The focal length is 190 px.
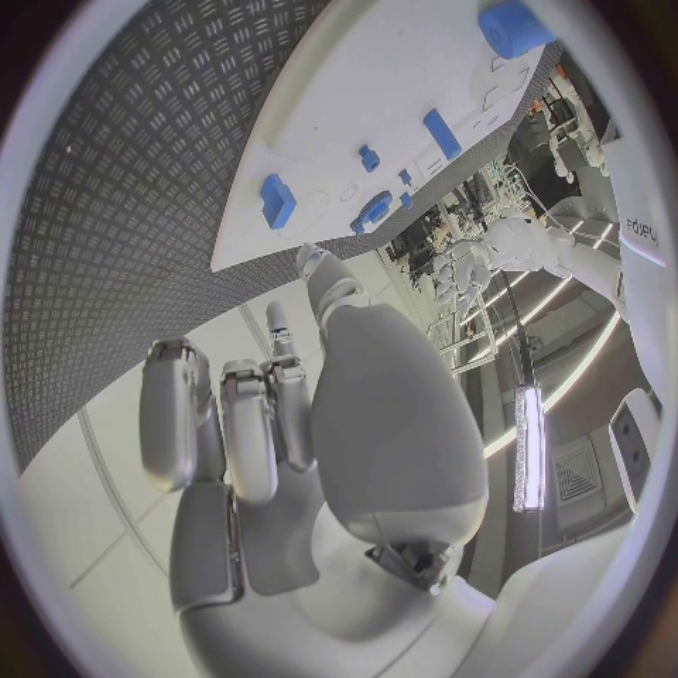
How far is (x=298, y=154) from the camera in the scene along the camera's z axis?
10.3 centimetres

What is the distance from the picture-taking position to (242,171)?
92 millimetres

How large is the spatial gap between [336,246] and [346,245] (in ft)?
0.15

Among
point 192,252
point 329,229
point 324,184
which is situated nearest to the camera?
point 192,252

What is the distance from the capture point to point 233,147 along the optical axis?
7.9 cm

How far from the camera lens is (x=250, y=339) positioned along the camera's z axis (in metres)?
1.07

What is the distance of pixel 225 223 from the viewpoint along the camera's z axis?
12.3cm

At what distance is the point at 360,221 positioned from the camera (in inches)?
11.16

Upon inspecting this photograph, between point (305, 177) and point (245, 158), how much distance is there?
0.06 meters

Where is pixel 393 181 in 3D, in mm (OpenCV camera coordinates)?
(90, -189, 240)

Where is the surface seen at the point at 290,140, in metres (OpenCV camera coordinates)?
(-0.025, -0.093, 0.087)

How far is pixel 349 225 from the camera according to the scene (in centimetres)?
30.1

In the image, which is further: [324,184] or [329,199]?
[329,199]

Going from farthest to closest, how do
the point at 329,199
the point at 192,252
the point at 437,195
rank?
the point at 437,195 → the point at 329,199 → the point at 192,252

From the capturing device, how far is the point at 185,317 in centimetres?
19.6

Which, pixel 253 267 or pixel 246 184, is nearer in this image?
pixel 246 184

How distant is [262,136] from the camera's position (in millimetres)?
78

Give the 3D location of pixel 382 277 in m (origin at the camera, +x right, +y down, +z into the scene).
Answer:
(0.385, -0.387, 1.442)

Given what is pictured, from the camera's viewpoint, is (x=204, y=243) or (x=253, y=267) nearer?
(x=204, y=243)

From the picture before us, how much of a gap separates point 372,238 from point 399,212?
107 millimetres

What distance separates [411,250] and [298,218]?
2062mm

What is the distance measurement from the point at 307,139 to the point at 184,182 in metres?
0.08

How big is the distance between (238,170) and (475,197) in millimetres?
970
